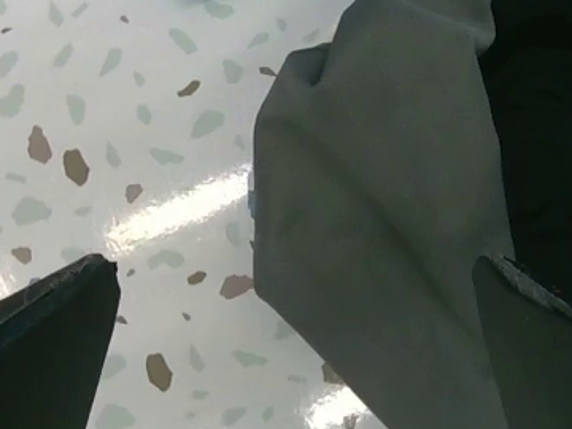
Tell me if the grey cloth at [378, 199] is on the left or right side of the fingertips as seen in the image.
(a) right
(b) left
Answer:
(a) right
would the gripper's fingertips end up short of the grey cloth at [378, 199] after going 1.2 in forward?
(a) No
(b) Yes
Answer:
(b) Yes
